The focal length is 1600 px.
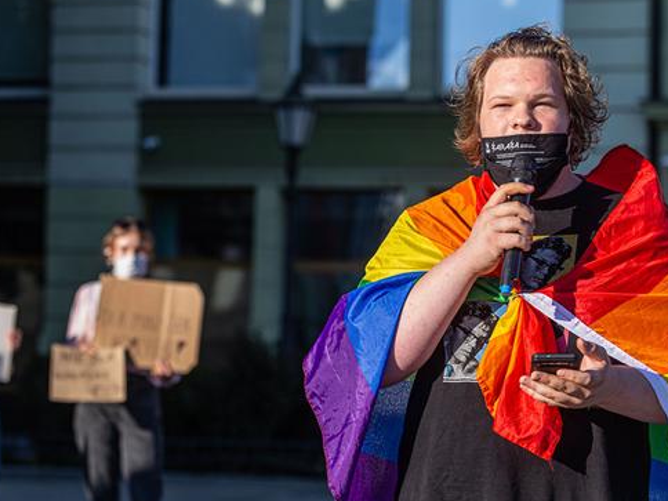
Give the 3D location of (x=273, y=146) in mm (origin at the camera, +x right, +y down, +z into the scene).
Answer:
(-741, -1278, 19739)

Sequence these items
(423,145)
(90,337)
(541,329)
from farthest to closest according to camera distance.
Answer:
(423,145) > (90,337) > (541,329)

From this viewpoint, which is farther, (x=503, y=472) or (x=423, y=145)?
(x=423, y=145)

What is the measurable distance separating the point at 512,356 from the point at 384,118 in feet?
53.1

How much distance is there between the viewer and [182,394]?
17160mm

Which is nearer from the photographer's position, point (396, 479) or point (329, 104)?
point (396, 479)

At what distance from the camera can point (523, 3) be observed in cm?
1922

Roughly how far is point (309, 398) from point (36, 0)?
714 inches

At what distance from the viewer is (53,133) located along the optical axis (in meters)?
20.4

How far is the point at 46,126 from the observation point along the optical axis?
20673 millimetres

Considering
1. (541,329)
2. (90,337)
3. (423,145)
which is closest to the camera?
(541,329)

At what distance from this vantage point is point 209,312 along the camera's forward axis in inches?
788

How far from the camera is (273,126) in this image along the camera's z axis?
64.7ft

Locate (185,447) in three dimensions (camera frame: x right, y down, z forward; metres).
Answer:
(-1.56, 2.07, 16.80)

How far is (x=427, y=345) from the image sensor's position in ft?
11.0

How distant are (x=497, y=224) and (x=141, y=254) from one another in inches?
232

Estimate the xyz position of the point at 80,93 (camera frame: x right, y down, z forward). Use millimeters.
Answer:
(-3221, -2001, 20302)

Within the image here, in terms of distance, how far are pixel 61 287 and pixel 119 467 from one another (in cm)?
1236

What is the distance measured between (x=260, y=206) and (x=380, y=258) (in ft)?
53.6

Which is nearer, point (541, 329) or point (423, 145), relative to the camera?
point (541, 329)

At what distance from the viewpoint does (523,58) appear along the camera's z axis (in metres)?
3.42

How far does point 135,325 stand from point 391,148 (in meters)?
11.0

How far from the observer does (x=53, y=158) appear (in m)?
20.4
